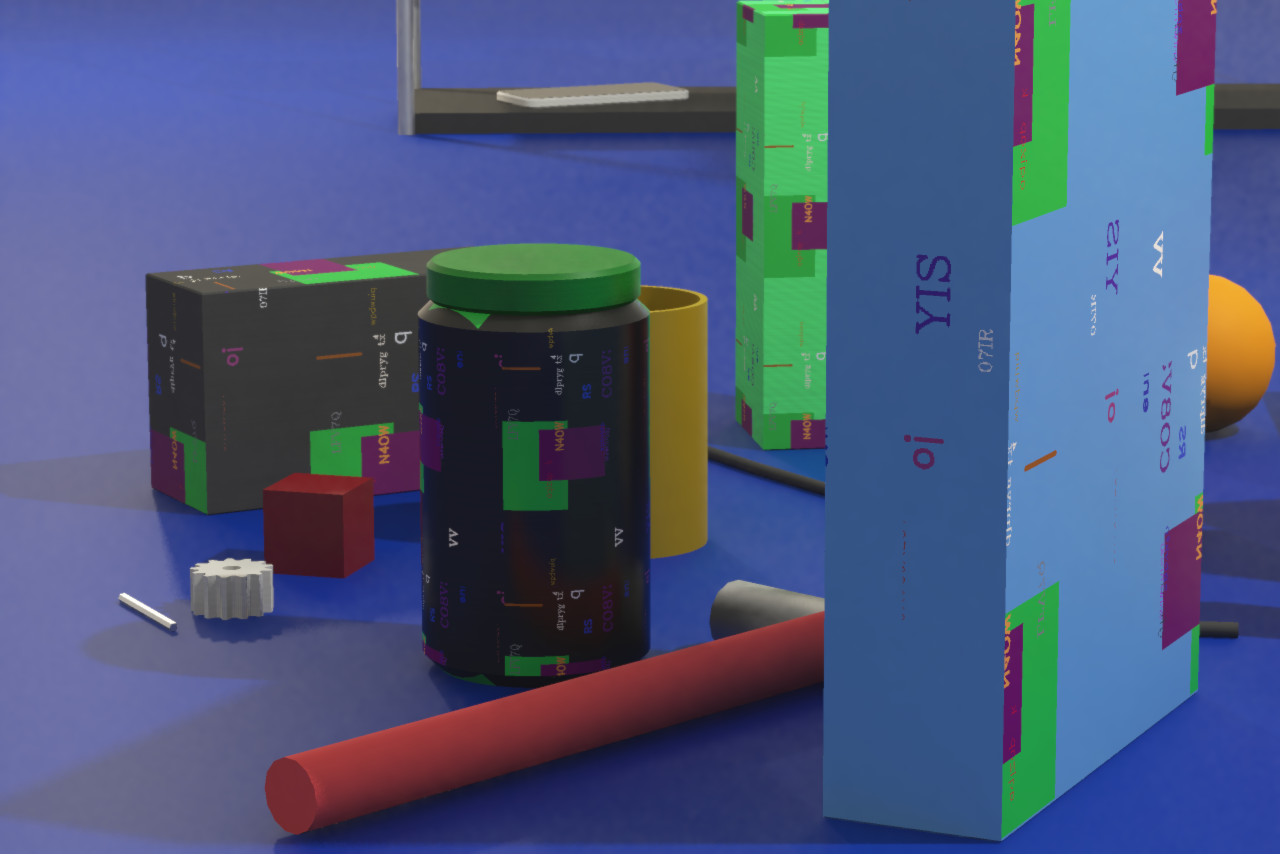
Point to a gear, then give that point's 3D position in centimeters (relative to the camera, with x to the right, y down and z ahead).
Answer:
[231, 589], at (-15.9, 6.3, 146.8)

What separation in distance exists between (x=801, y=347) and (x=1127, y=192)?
1.786 ft

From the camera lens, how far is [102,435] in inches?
71.83

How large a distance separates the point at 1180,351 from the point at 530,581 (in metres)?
0.246

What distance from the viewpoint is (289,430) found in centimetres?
166.1

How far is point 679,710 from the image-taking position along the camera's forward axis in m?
1.302

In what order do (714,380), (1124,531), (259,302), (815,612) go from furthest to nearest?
(714,380)
(259,302)
(815,612)
(1124,531)

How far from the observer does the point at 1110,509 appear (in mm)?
1252

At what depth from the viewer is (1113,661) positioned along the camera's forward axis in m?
1.268

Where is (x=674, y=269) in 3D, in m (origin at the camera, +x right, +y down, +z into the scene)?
(0.021, -0.097, 2.331)

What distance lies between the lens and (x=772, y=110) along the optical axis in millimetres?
1753

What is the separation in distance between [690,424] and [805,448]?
22.6 centimetres

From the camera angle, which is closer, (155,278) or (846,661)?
(846,661)

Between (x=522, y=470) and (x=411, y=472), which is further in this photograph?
(x=411, y=472)

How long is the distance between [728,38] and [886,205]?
8.770ft

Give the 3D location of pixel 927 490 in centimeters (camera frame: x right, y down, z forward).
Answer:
(9.0, 2.0, 117.3)

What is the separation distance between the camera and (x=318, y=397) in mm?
1665

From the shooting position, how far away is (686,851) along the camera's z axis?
1176 millimetres
